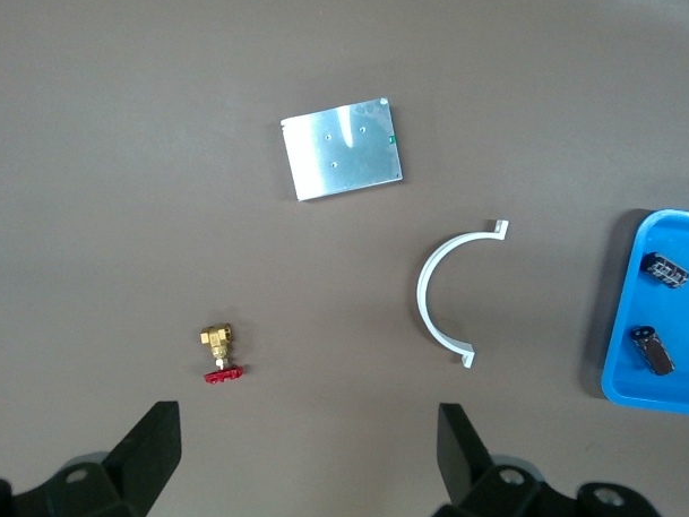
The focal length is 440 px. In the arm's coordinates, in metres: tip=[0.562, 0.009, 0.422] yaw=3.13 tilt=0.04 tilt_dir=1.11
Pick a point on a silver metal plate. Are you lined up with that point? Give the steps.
Silver metal plate: pixel (341, 148)
Going straight down, the gripper lands at: (333, 269)
Gap right in the image: about 0.013 m
Gap up in the image: about 0.153 m
Image right, in the arm's axes = (cos(yaw), sin(yaw)) = (cos(3.13), sin(3.13)) = (-1.000, 0.012)
Image up, in the arm's axes = (-sin(yaw), cos(yaw)) = (-0.012, -1.000)
Move = gap right * image right + gap up * image up = 0.013 * (-1.000, 0.012) + 0.153 * (-0.012, -1.000) = (-0.015, -0.153) m
New position = tip + move = (0.562, 0.009) + (-0.015, -0.153) = (0.547, -0.144) m
Length of the move = sqrt((-0.015)^2 + (-0.153)^2) = 0.154 m
Lined up (within 0.02 m)? 0.154 >= 0.02, so no
